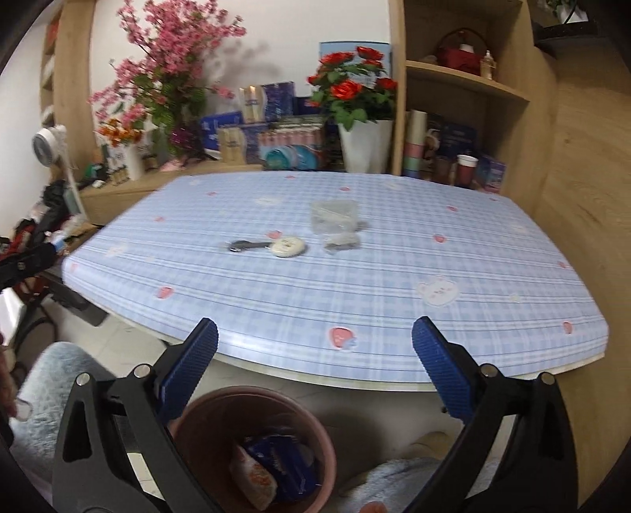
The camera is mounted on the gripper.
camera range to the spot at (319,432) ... 282 mm
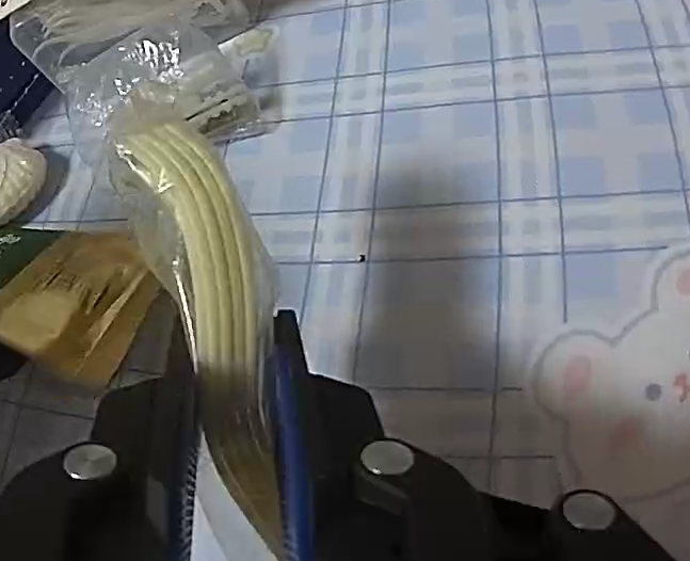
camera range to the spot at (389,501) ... 80 mm
